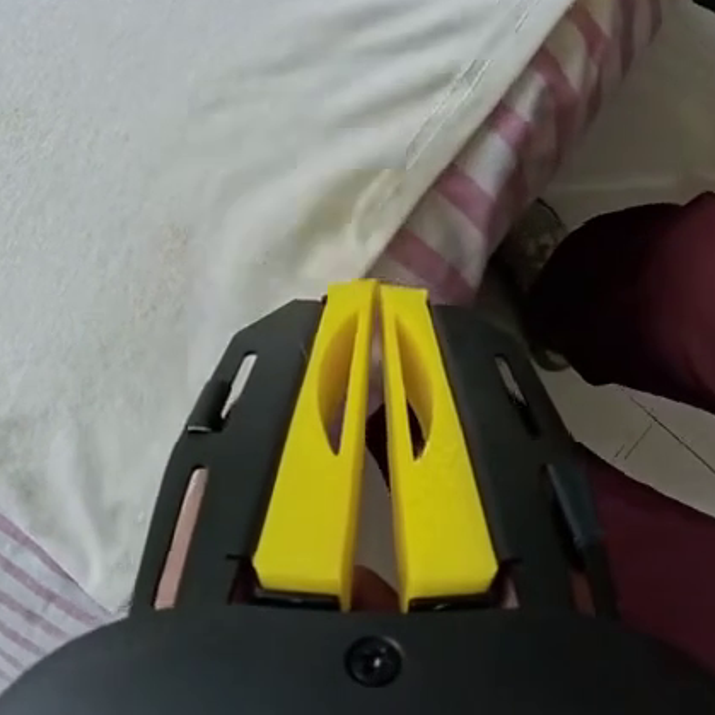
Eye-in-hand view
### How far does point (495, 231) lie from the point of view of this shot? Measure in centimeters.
Close to 24.1 cm.

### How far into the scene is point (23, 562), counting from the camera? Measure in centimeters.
Point (23, 562) sits about 27.9 cm away.

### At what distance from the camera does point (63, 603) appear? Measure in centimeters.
I'd estimate 29.1 cm.

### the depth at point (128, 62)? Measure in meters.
About 0.188 m.

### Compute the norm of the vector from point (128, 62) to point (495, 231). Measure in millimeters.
Approximately 207 mm.

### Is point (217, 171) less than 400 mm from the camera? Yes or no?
yes

